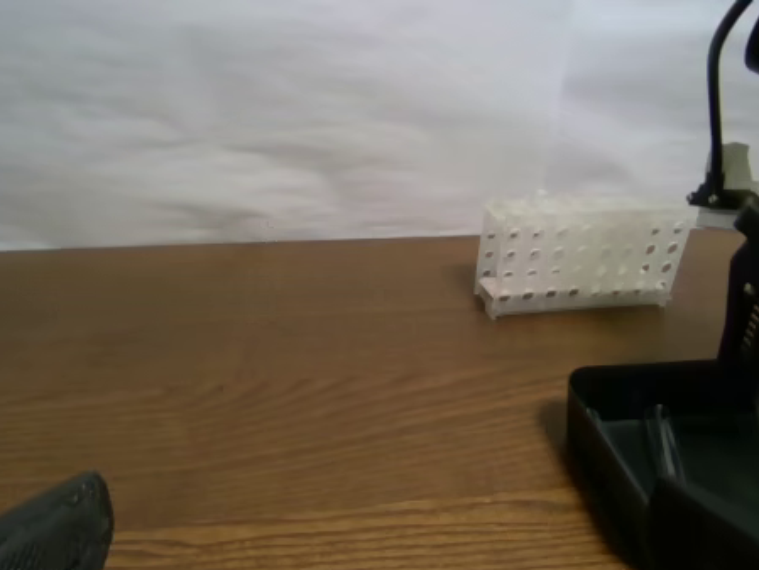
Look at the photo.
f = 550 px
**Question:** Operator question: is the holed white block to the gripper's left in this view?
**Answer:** no

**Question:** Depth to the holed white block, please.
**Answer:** 47.7 cm, roughly.

